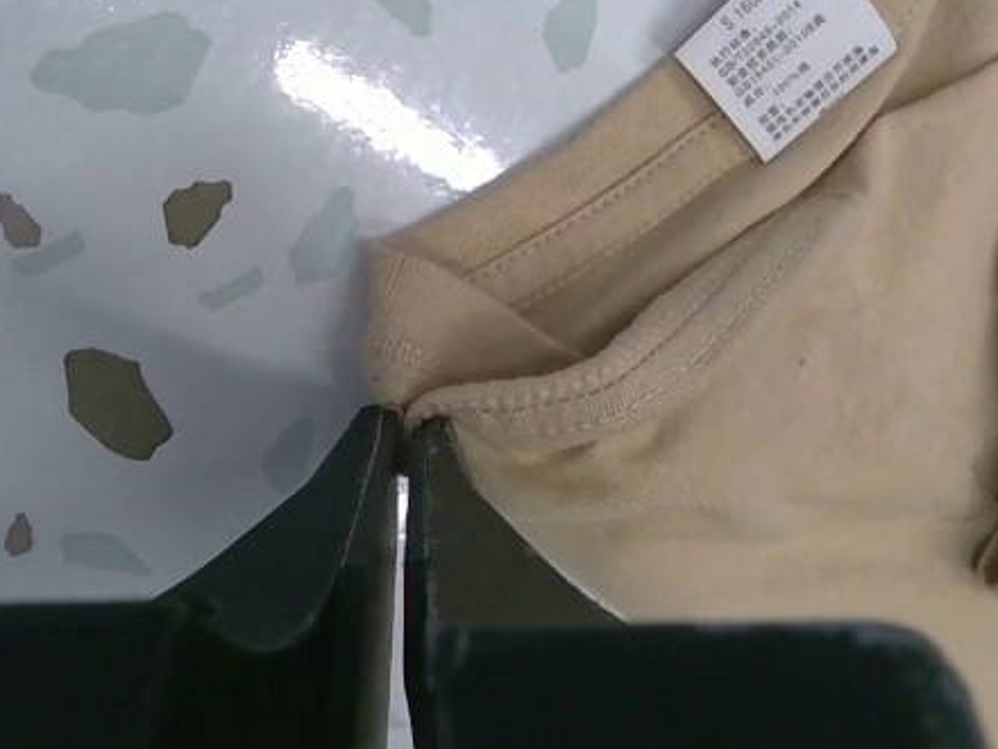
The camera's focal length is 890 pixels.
Would pushing the white tag at pixel (799, 37) toward the gripper mean moving it rightward in the camera's view?
No
Which half of the frame is the worse place to drop a tool that must not touch the part of the tan shirt at pixel (851, 377), right or left?
Right
If someone looks at a mirrored copy of this photo, which side, right or left, should they search for the white tag at pixel (799, 37)?
Left
